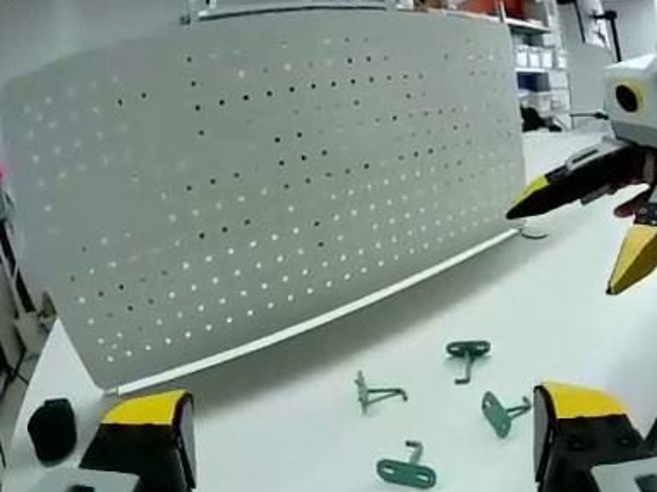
depth reading for the white table @ x=289, y=487	23.8 cm
the surface at x=410, y=468 depth value	21.9 cm
measured depth of the white perforated panel @ x=254, y=170	37.3 cm
the surface at x=119, y=6 camera distance	202.0 cm
distance from camera to the surface at x=347, y=287	46.1 cm
distance from camera to the surface at x=391, y=342	39.3 cm
est. distance the surface at x=234, y=84 to the white perforated panel @ x=254, y=170	9.3 cm
the surface at x=282, y=388 depth estimate	35.5 cm
